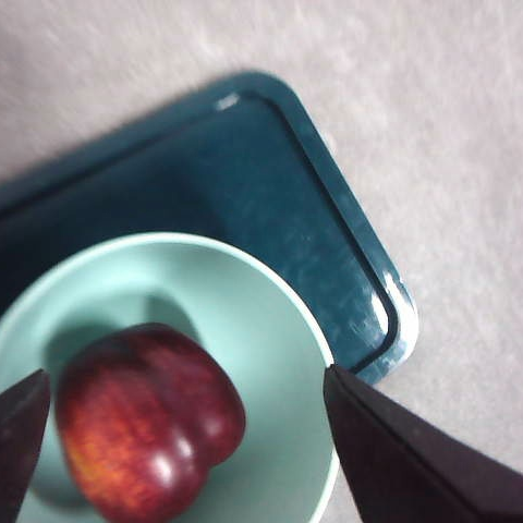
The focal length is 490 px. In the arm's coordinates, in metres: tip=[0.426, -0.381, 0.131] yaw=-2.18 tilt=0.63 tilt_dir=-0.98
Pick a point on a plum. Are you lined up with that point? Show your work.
Plum: pixel (149, 420)
Going straight down, the gripper lands at: (158, 379)
Error right in the image ~ -0.004 m
Error up in the image ~ -0.012 m
Image right, in the arm's axes = (cos(yaw), sin(yaw)) = (cos(-2.18), sin(-2.18)) = (-0.572, -0.820)
Image up, in the arm's axes = (-sin(yaw), cos(yaw)) = (0.820, -0.572)
Move = error right * image right + error up * image up = -0.004 * (-0.572, -0.820) + (-0.012) * (0.820, -0.572) = (-0.008, 0.010) m
Goal = tip + move = (0.426, -0.381) + (-0.008, 0.010) = (0.418, -0.371) m
Distance to move = sqrt((-0.008)**2 + 0.010**2) = 0.013 m
Lined up (within 0.02 m)? 0.013 < 0.02, so yes
